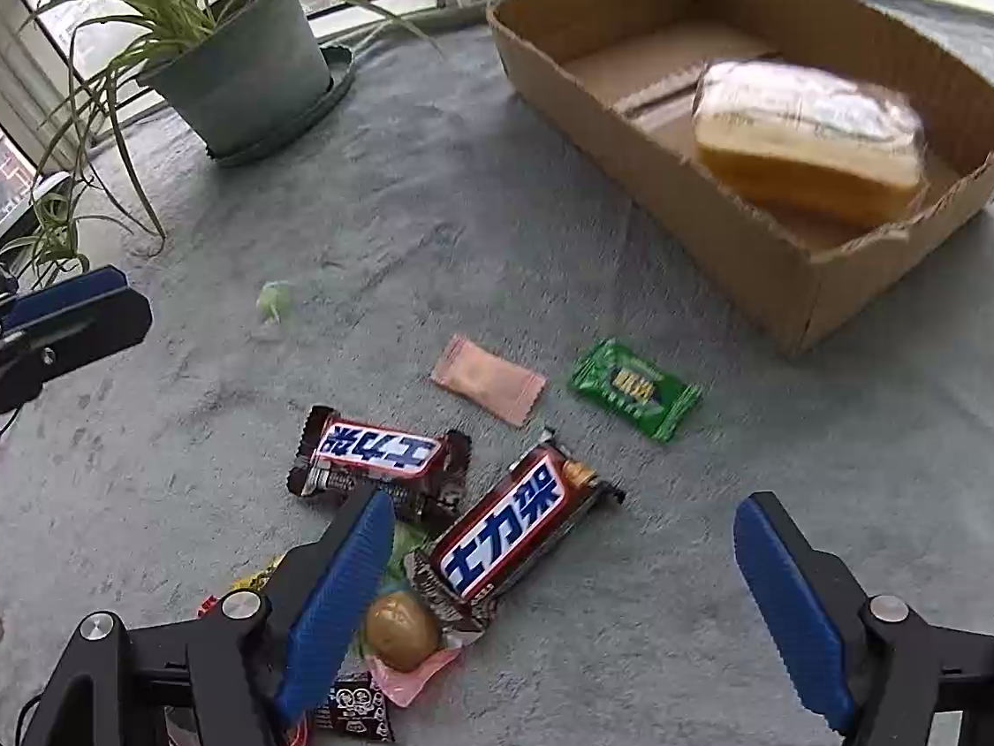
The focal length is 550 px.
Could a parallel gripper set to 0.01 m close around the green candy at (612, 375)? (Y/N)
N
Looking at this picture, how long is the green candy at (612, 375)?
I'd say 0.045 m.
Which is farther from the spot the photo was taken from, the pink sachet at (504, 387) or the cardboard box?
I'd go with the cardboard box.
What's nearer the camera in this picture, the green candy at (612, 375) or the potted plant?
The nearer one is the green candy.
